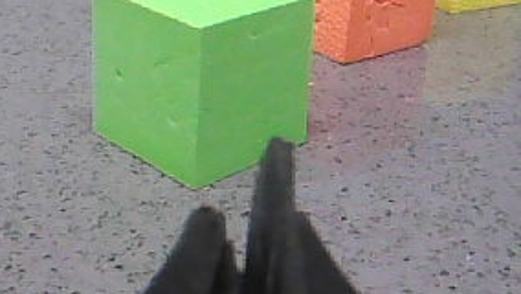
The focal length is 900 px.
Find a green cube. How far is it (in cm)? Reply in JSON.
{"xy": [202, 45], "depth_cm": 29.7}
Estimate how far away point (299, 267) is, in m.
0.100
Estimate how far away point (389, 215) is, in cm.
30.9
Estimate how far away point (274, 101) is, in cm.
33.3
